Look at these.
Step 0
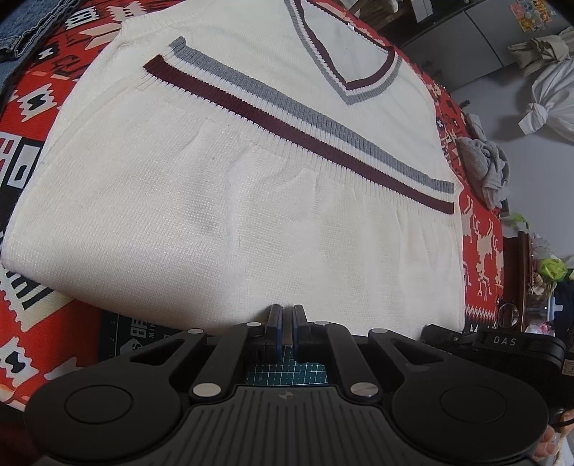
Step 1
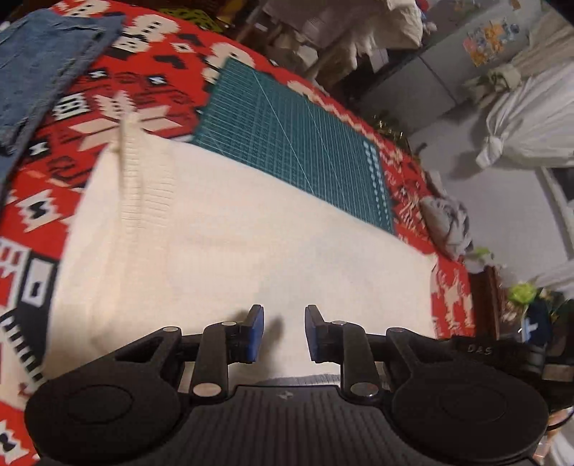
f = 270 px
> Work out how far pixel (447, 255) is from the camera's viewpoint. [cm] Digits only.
45.2
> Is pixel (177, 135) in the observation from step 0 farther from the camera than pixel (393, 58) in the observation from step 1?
No
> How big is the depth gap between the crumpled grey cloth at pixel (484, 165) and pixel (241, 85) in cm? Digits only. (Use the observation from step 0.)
15.9
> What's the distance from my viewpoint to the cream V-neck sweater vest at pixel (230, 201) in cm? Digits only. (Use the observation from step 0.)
15.4
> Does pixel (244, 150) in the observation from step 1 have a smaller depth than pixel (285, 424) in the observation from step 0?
No
